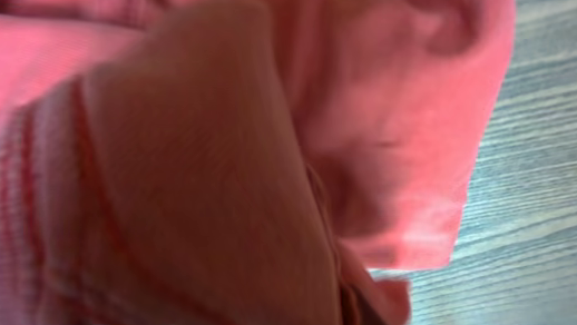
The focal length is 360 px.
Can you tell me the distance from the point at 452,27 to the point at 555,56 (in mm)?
54

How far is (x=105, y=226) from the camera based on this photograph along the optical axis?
96 mm

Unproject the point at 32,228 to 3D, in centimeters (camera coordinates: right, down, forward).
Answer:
(-7.3, 1.9, 10.6)

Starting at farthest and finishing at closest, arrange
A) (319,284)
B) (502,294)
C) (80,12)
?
(502,294), (80,12), (319,284)

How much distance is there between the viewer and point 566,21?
144 mm

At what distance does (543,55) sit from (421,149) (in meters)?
0.067

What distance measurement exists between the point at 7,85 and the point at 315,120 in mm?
129

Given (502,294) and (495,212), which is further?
(502,294)

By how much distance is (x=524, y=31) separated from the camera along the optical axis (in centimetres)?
14.8

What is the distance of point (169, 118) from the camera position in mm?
105

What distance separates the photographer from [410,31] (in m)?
0.141

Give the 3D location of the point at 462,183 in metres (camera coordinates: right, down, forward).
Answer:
(0.084, 0.010, 0.170)

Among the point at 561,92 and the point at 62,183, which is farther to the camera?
the point at 561,92

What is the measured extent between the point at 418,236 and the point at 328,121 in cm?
8.1

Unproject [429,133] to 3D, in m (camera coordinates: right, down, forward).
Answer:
(0.062, -0.013, 0.156)

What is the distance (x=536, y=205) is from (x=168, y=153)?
199 mm

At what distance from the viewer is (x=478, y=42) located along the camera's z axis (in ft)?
0.459

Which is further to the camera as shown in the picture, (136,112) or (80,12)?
(80,12)

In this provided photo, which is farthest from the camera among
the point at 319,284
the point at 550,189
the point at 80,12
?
the point at 550,189

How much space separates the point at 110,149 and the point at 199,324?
52mm

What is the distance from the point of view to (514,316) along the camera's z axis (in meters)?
0.248

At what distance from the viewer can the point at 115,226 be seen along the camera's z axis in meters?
0.095

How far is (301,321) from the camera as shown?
0.265 feet
